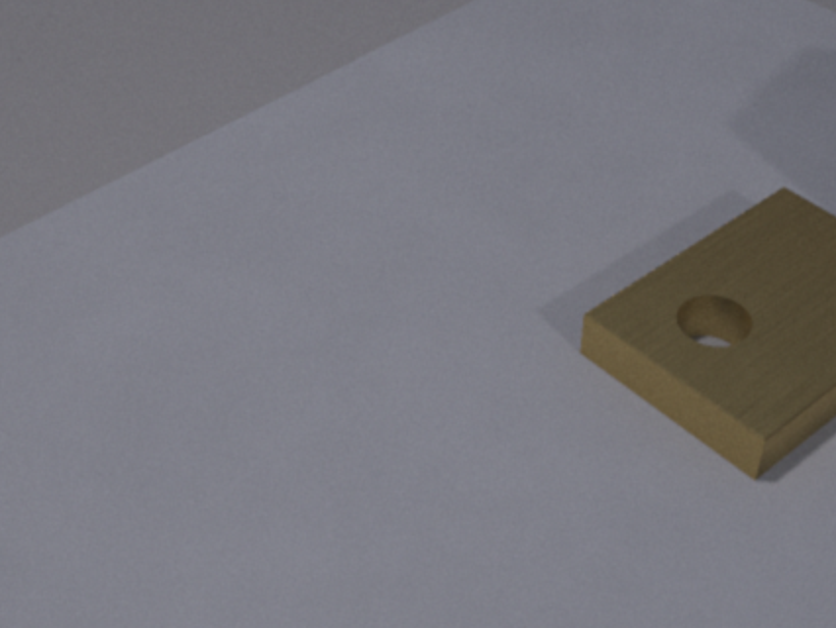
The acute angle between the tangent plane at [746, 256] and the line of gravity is 90 deg.
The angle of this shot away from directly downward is 48 deg.
